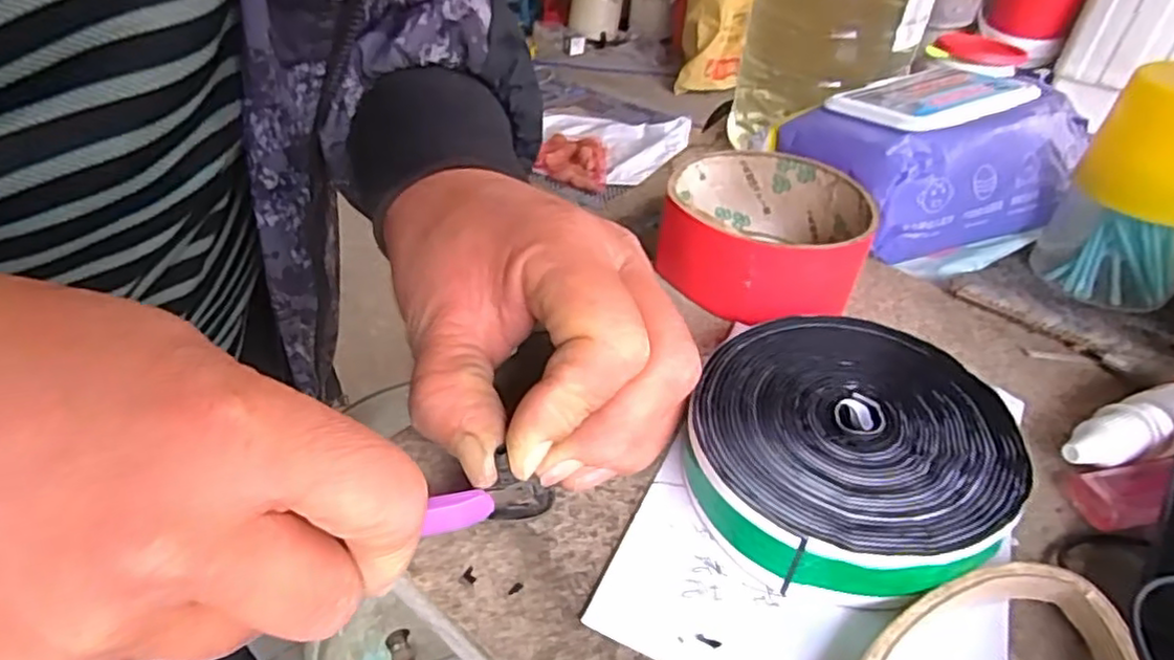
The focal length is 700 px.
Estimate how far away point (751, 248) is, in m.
0.27
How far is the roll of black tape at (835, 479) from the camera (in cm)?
21.6
